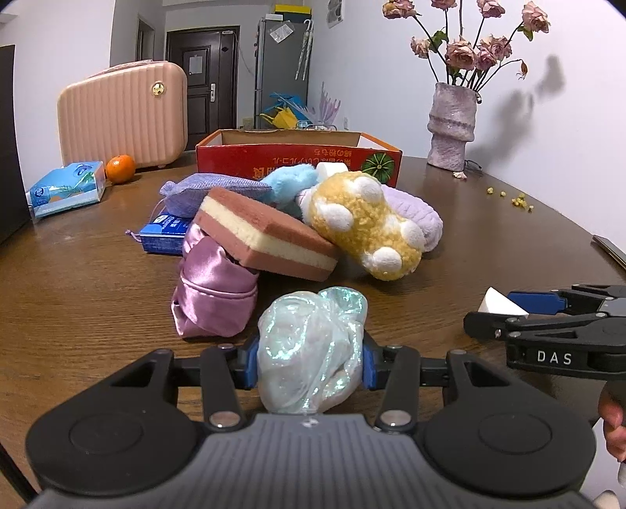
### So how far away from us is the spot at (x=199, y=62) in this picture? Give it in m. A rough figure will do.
3.6 metres

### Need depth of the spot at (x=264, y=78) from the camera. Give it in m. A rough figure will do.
2.6 metres

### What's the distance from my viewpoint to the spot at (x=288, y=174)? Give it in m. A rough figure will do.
0.3 metres

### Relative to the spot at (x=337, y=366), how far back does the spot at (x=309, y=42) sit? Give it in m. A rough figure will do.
2.3 metres

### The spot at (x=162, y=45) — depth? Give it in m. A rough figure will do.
3.1 metres

